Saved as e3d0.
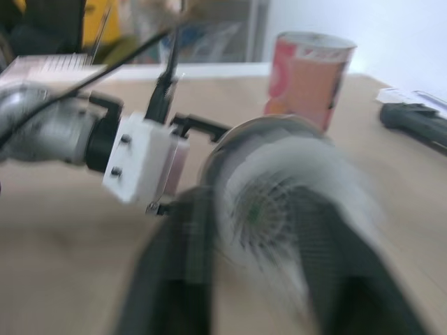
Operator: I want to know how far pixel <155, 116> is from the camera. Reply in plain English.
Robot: Approximately 0.186 m.
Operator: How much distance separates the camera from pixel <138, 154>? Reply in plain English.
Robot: The camera is 0.162 m from pixel <138, 154>.
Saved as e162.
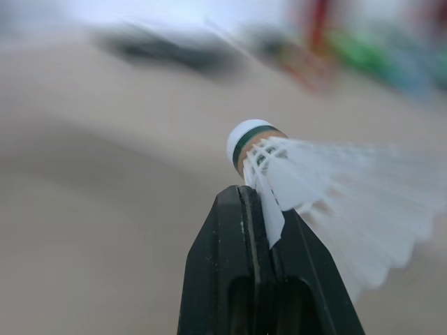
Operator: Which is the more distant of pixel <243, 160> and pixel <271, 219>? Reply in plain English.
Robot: pixel <243, 160>
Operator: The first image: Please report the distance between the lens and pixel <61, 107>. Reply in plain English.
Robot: Looks like 0.208 m.
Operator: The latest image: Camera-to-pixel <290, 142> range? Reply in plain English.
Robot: Estimated at 0.112 m.
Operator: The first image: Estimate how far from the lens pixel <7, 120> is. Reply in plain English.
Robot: The camera is 0.197 m from pixel <7, 120>.
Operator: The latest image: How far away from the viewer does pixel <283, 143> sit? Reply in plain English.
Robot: Maybe 0.109 m.
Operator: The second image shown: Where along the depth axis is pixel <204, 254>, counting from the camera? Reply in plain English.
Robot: Looks like 0.062 m.
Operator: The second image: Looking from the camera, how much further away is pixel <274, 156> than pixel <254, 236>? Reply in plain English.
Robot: Estimated 0.034 m.
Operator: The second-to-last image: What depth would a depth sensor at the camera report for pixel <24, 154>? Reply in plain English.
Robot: Close to 0.208 m.
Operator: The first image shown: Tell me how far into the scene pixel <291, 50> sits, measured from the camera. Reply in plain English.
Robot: Pixel <291, 50> sits about 0.233 m away.
